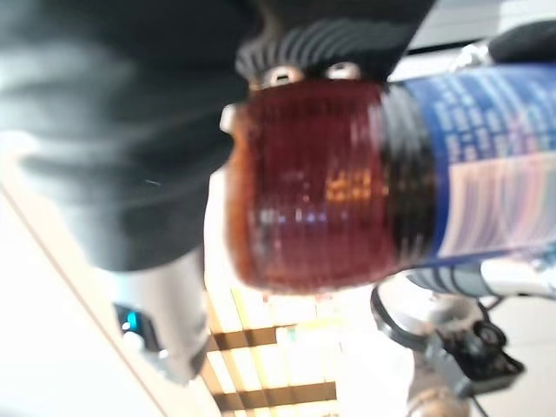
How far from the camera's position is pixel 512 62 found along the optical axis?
0.309 feet

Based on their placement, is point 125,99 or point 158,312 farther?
point 158,312

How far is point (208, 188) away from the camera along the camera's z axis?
0.068 meters

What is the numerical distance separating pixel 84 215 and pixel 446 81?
0.331 feet

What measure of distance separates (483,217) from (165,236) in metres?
0.086

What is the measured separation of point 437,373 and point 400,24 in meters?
0.203

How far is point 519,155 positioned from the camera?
72mm

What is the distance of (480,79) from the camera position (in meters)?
0.077

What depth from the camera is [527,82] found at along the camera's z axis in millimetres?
74

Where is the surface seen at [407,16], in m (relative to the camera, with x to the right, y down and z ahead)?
(0.034, -0.049, 0.065)

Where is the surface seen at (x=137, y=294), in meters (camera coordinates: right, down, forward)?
(-0.033, 0.019, 0.072)

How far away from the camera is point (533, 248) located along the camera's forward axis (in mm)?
85

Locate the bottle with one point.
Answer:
(322, 183)

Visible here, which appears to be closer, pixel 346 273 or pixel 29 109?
pixel 29 109

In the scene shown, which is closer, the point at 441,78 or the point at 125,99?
the point at 125,99

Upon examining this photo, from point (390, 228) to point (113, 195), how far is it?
0.228ft

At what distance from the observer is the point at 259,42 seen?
0.064 m

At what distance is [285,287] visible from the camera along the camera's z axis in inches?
3.30
